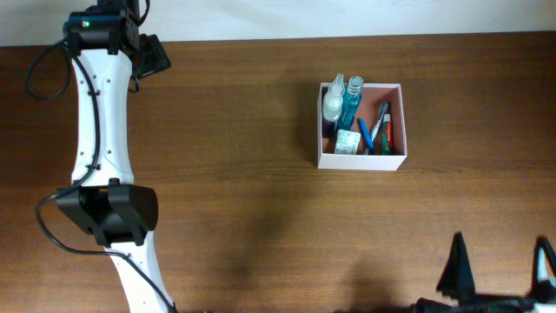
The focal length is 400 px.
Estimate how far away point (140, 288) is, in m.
0.612
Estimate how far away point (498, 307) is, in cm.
42.4
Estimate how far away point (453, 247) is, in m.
0.489
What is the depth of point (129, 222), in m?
0.531
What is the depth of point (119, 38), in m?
0.518
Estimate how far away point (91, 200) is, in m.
0.550
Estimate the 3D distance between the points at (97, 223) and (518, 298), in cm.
51.4
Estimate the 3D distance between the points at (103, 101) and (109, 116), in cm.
2.2
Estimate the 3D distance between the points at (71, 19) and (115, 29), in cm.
6.1
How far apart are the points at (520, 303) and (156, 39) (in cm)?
69.1
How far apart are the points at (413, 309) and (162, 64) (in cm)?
63.8
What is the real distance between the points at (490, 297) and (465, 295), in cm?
2.7
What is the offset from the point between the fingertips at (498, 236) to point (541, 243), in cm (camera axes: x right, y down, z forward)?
4.7, 0.6, -1.1
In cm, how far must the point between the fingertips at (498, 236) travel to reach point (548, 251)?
5.4
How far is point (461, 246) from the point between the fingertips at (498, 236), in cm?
5.8
